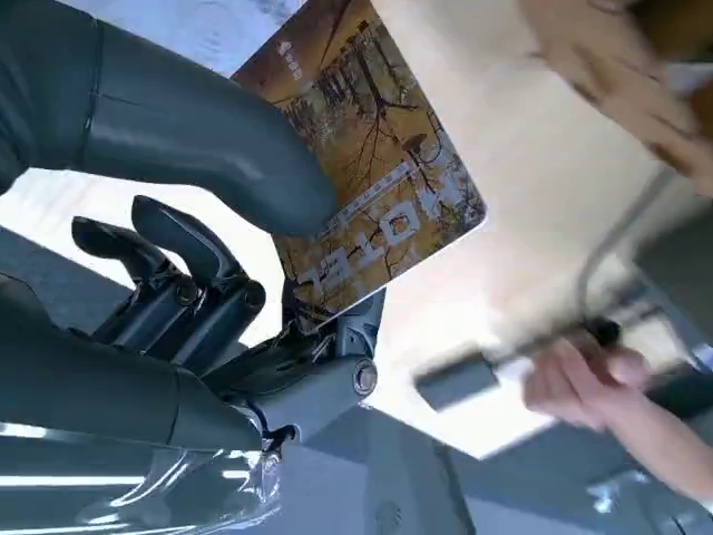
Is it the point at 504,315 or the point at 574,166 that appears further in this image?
the point at 504,315

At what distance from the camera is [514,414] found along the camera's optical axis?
55.7 cm

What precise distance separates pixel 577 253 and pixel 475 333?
0.361 feet

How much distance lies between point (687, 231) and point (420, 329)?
218mm

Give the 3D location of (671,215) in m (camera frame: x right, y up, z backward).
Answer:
(0.241, 0.040, -0.381)

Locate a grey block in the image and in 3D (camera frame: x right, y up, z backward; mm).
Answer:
(456, 380), at (93, -106, -457)

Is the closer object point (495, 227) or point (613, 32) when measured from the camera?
point (613, 32)

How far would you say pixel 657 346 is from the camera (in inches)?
20.30

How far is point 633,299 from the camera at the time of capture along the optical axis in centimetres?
42.8

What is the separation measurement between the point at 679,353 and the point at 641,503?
386.6 centimetres

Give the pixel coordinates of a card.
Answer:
(380,190)

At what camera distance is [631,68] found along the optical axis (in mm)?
171

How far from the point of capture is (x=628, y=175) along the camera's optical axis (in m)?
0.347

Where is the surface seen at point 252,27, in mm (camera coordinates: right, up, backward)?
(-47, 108, -214)

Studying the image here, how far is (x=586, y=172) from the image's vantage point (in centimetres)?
33.7

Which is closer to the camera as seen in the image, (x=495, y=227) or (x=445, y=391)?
(x=495, y=227)

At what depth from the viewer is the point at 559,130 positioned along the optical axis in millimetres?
310

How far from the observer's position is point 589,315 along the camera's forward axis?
1.488ft

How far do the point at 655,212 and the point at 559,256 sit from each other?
75mm
